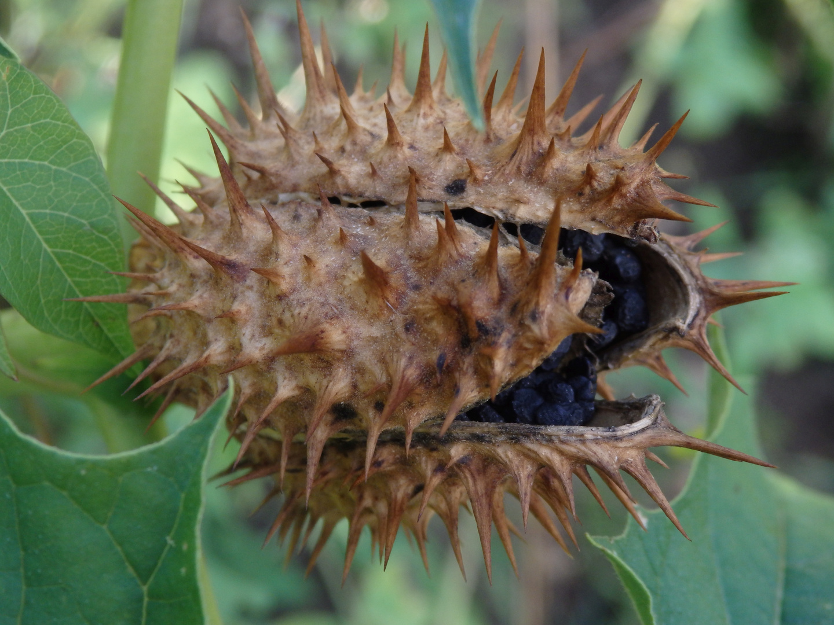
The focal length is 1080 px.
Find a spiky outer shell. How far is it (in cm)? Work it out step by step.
Pixel: (473, 475)
Edges: (240, 479), (761, 462)
Apparent size = √((761 - 240)² + (479 - 462)²) = 521 px
Actual size ≈ 3.9 cm
Depth = focal length × actual size / apparent size = 1080 × 3.9 / 521 = 8.1 cm
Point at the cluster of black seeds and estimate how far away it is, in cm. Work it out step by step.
Pixel: (564, 366)
Edges: (536, 424), (614, 236)
Apparent size = √((614 - 536)² + (424 - 236)²) = 204 px
Actual size ≈ 1.6 cm
Depth = focal length × actual size / apparent size = 1080 × 1.6 / 204 = 8.5 cm
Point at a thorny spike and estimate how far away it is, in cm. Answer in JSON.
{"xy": [261, 73], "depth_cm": 8.9}
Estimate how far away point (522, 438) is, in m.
0.077
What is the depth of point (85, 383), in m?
0.089
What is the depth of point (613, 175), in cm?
7.7
